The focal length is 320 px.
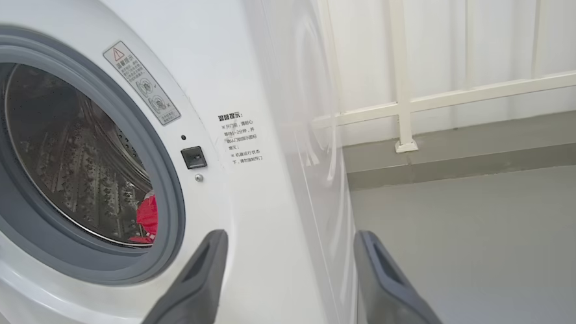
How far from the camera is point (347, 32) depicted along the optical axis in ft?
3.13

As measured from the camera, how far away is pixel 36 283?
1.501 feet

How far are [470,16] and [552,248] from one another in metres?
0.63

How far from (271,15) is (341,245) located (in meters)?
0.36

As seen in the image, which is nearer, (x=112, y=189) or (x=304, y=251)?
(x=304, y=251)

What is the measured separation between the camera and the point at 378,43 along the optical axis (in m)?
0.95

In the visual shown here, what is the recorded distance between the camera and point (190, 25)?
0.24m

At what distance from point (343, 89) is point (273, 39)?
77.8 centimetres

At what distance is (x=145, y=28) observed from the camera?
0.25 meters

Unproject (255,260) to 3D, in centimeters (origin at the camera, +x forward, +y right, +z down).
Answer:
(32.8, -3.4, 10.3)

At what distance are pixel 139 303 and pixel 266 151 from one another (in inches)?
12.78

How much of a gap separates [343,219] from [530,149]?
687mm

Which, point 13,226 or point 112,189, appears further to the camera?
point 112,189

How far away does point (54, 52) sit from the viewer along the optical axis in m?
0.29

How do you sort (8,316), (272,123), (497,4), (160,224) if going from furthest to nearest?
(497,4), (8,316), (160,224), (272,123)

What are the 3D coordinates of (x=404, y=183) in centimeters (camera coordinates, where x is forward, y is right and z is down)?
(101.1, 36.3, 6.7)

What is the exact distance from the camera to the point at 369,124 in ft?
3.55

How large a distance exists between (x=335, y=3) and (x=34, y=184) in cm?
83.9

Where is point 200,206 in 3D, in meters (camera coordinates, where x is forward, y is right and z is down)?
(0.334, -0.093, 0.047)

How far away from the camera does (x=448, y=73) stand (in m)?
0.98

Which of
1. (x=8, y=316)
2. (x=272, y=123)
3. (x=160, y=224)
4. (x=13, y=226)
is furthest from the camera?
(x=8, y=316)

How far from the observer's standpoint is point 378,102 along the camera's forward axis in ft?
3.37

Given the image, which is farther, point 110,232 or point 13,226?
point 110,232
